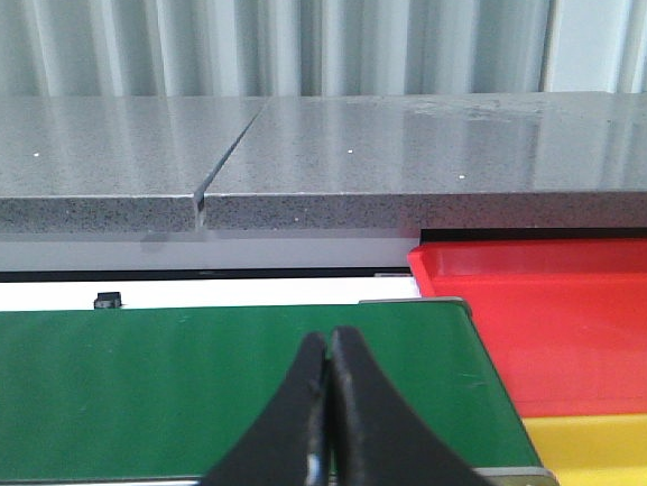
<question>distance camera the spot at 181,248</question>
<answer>56.1 cm</answer>
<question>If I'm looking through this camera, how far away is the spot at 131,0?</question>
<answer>101.3 cm</answer>
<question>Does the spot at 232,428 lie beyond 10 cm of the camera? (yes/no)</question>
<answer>Yes</answer>
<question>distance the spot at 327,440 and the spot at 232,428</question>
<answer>20.5 cm</answer>
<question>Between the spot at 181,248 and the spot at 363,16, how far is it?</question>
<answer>66.6 cm</answer>
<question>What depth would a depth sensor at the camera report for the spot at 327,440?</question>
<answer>8.8 cm</answer>
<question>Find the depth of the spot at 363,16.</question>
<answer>102.0 cm</answer>
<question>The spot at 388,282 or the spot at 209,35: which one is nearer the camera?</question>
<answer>The spot at 388,282</answer>
